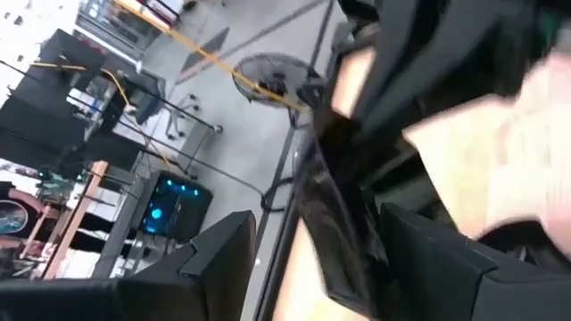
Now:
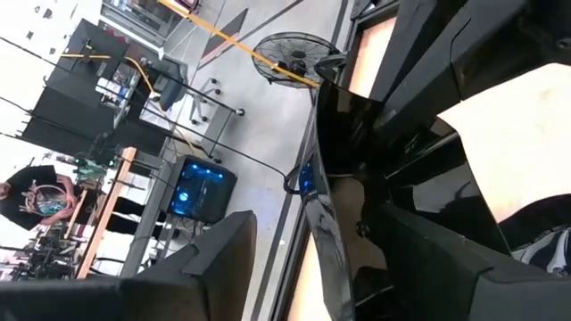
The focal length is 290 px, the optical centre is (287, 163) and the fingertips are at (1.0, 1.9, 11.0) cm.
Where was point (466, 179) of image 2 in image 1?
[429, 196]
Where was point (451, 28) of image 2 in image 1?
[414, 70]
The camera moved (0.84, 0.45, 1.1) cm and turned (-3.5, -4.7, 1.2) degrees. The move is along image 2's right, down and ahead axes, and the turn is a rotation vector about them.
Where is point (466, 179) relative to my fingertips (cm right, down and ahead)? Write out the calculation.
In image 1: (429, 196)
Lens distortion: small
Without the rotation = (429, 196) rotated by (3.5, 4.7, -1.2) degrees = (460, 176)
Parallax in x = 460 - 466 = -6 px, too small to triangulate
Depth by eye: about 12.0 cm
Right of the camera = (x - centre x) * depth / focal length = (466 - 287) * 12.0 / 290 = 7.4 cm
Down from the camera = (y - centre y) * depth / focal length = (179 - 163) * 12.0 / 290 = 0.7 cm
From the fingertips = (right, down, depth) - fingertips = (7.4, 0.7, 12.0) - (1.0, 1.9, 11.0) = (6.4, -1.2, 1.0) cm
Would the fingertips close on that exact spot? no
